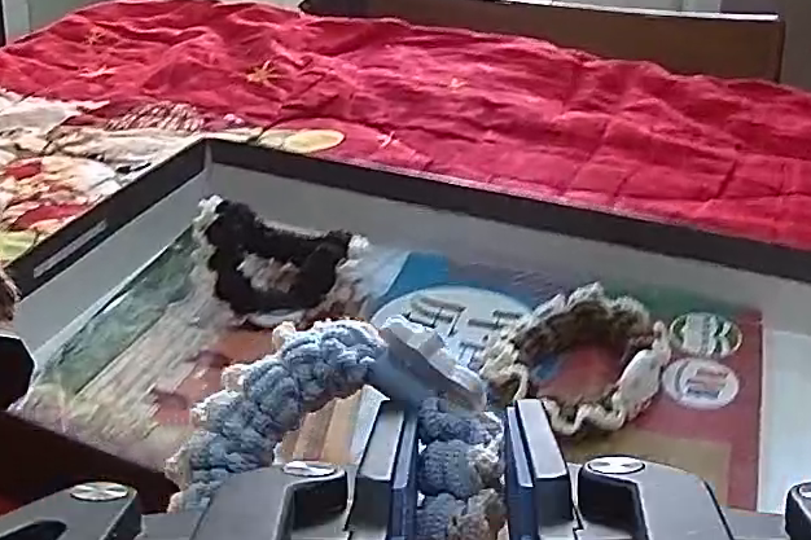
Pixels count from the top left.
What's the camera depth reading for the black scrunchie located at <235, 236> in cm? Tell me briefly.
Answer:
Somewhere near 36.8 cm.
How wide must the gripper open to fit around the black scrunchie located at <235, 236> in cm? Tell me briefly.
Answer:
Just about 5.1 cm.
